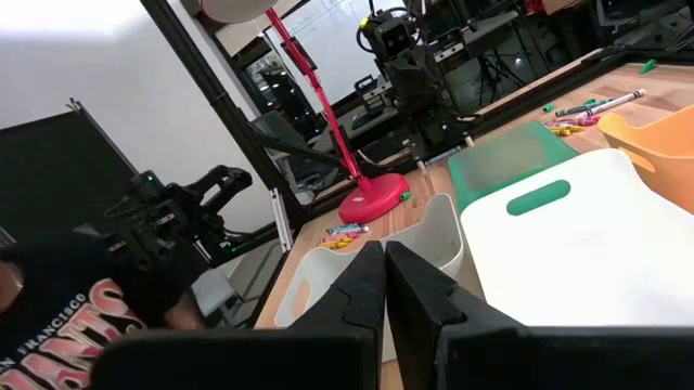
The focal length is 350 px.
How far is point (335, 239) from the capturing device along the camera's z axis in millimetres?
632

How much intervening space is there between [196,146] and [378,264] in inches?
105.39

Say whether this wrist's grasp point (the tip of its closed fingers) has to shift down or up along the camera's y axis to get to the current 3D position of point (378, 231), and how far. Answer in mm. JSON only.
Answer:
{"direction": "down", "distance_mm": 42}

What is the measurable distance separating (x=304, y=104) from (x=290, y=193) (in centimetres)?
287.9

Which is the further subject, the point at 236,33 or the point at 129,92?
the point at 236,33

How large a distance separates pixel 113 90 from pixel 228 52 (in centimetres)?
147.2

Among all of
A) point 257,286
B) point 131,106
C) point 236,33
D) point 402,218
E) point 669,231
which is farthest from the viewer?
point 236,33

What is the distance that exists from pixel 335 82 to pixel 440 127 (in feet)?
9.10

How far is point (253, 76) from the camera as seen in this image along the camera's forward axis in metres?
3.50

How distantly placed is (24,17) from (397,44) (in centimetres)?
245.6

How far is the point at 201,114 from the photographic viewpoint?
2.53 metres

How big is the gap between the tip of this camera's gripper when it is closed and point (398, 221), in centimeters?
47.3

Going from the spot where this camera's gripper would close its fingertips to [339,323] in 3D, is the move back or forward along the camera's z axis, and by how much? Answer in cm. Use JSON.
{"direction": "back", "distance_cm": 5.0}

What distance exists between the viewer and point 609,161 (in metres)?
0.29

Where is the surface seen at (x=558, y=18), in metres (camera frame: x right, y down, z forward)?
(1.326, -1.137, 2.258)

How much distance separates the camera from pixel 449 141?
0.72 metres

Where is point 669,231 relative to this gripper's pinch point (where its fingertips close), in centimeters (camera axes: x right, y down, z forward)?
(22.7, 0.9, 15.3)

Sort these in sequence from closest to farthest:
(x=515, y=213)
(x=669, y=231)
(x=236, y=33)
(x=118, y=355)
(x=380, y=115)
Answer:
(x=118, y=355), (x=669, y=231), (x=515, y=213), (x=380, y=115), (x=236, y=33)

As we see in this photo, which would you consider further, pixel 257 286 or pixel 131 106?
pixel 131 106

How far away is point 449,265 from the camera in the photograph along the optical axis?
0.907 feet

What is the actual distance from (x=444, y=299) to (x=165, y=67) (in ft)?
9.28

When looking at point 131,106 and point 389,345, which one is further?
point 131,106

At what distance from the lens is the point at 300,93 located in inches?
137.35

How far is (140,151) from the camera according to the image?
2.24m

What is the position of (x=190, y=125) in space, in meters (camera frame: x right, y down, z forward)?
(-1.153, -0.489, 2.470)

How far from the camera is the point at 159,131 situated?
91.83 inches

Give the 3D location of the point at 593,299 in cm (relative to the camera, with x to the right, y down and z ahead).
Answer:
(18.7, 8.2, 27.3)
